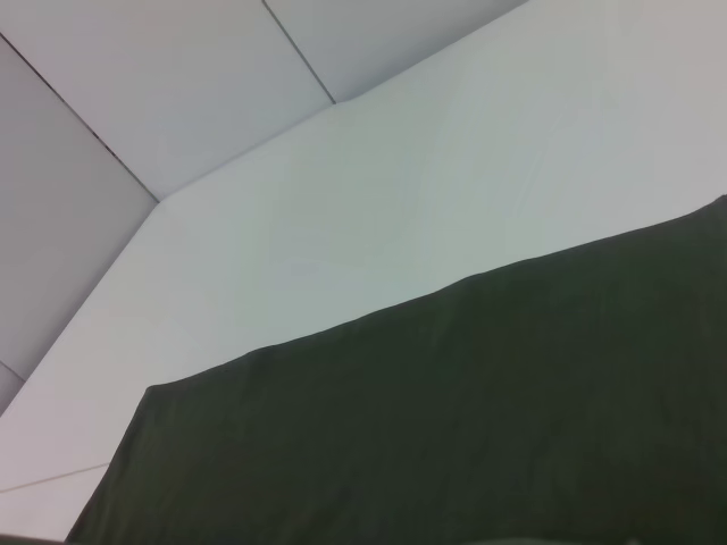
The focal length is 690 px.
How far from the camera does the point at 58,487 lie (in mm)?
637

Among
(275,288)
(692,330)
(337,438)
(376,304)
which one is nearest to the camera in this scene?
(692,330)

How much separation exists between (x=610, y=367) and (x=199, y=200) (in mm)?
839

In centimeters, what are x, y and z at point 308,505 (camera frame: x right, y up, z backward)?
(-3.7, -13.7, -41.0)

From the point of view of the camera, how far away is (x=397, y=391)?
43.8 cm

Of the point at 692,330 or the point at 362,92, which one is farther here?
the point at 362,92

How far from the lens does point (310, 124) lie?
1012 millimetres

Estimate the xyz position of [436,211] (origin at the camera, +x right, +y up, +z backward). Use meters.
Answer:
(0.057, 0.053, -0.588)

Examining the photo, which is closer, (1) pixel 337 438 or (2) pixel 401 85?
(1) pixel 337 438

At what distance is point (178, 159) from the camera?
44.83 inches

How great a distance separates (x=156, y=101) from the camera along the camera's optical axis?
1.06m

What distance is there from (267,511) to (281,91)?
709 mm

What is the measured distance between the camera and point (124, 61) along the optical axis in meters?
1.02

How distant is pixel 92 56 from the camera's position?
3.369 ft

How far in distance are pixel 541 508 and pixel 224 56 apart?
83.2cm

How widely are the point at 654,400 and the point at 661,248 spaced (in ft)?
0.36

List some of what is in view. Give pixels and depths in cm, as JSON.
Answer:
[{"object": "shirt", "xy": [454, 432], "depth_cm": 38.0}]

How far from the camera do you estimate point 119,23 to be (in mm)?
975
